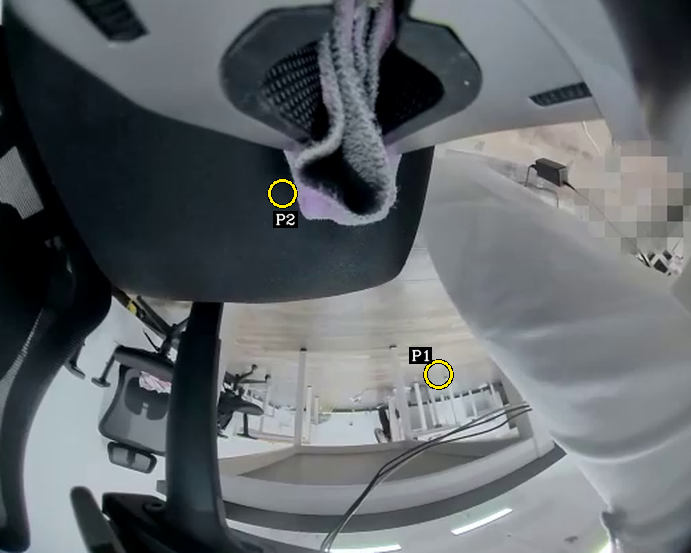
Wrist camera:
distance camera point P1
235.5 cm

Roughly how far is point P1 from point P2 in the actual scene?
287.3 cm

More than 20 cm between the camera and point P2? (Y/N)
N

